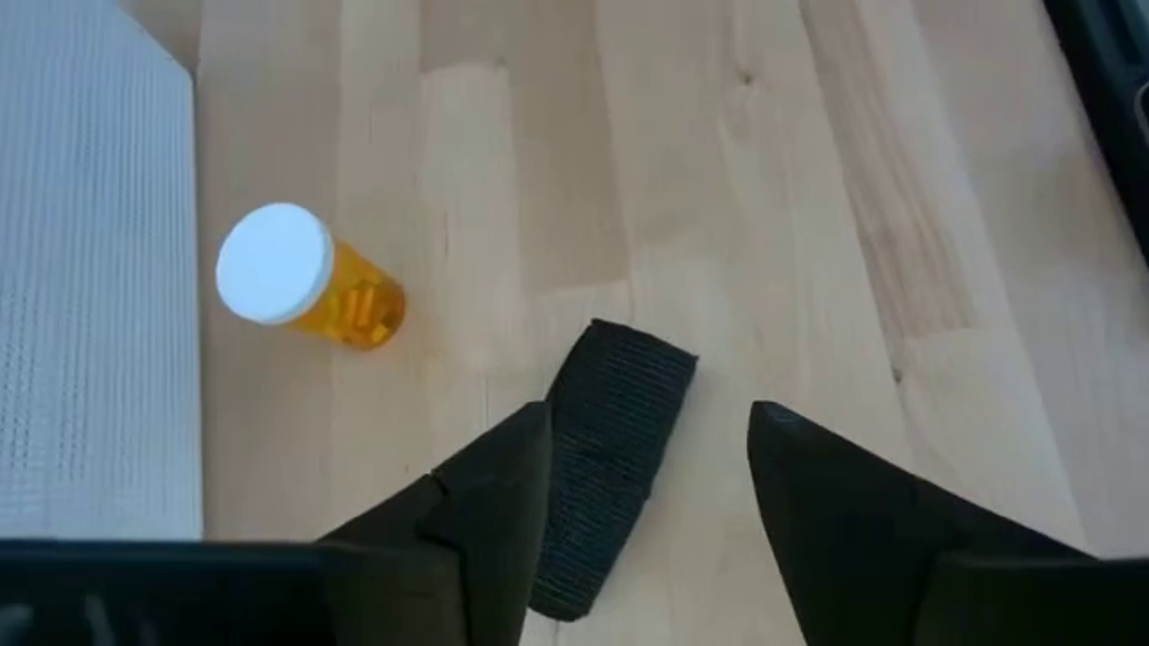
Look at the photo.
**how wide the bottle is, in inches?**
About 1.5 inches, judging by the image.

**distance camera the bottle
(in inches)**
I'd estimate 8.1 inches.

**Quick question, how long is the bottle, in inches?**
It's 2.9 inches long.

